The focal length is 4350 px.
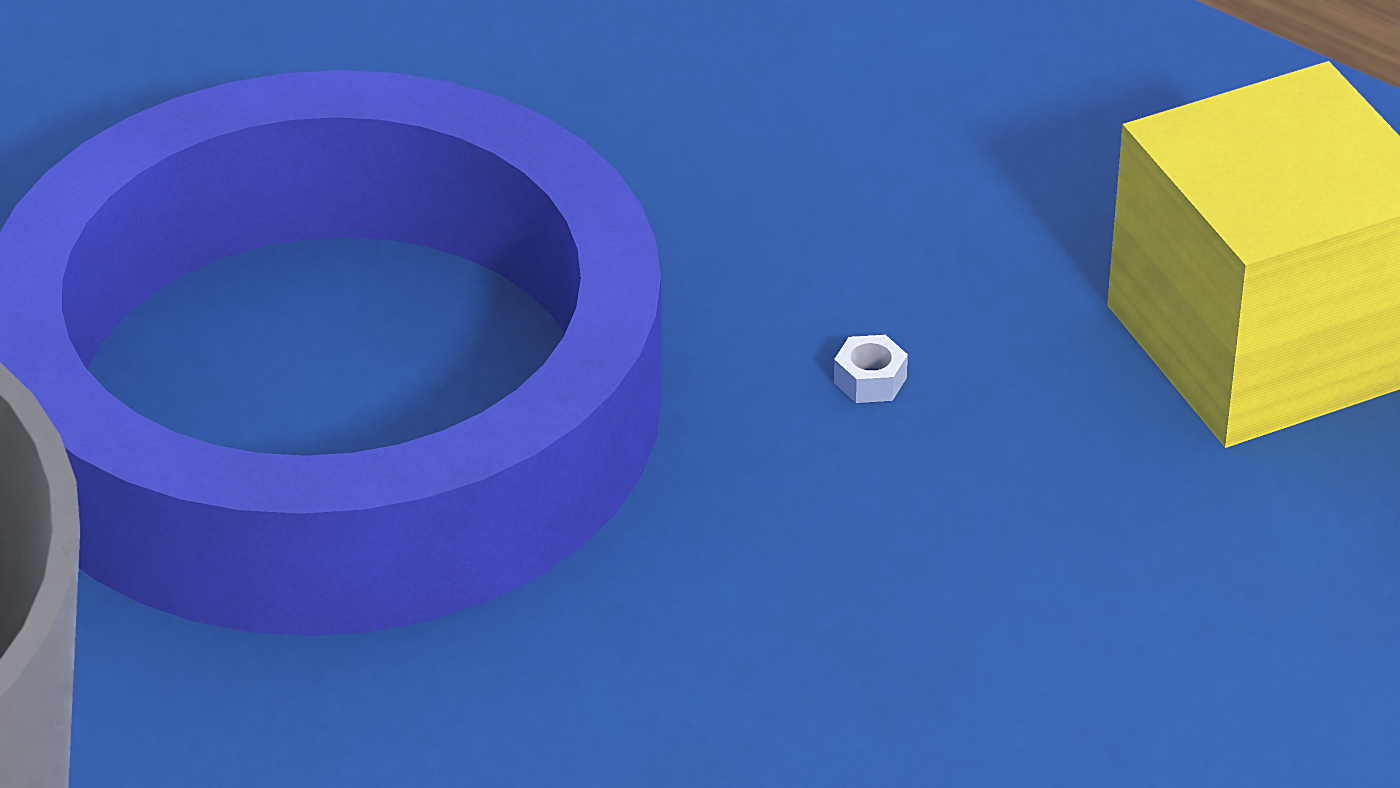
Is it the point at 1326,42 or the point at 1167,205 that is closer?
the point at 1167,205

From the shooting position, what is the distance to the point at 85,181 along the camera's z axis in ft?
2.147

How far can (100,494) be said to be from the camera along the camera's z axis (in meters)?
0.611

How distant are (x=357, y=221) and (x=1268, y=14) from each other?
583mm

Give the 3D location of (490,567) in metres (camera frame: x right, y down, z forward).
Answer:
(-0.030, 0.025, 0.618)

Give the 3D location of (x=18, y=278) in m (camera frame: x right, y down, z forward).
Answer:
(-0.100, -0.017, 0.638)

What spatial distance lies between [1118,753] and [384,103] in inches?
6.20

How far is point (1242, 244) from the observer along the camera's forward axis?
62.6 centimetres

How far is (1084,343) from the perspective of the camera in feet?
2.178

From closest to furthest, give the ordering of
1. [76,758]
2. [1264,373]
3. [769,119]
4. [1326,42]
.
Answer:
[76,758], [1264,373], [769,119], [1326,42]

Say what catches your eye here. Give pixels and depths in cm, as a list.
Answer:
- block (1263, 251): 62.5 cm

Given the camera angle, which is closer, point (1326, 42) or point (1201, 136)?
point (1201, 136)

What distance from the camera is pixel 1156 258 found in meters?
0.649

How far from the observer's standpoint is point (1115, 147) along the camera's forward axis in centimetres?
69.9

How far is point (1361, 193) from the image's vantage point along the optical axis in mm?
634

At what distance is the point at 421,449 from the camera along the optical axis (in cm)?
61.1

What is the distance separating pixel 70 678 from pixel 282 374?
0.569ft

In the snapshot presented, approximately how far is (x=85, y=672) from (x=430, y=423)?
0.228ft
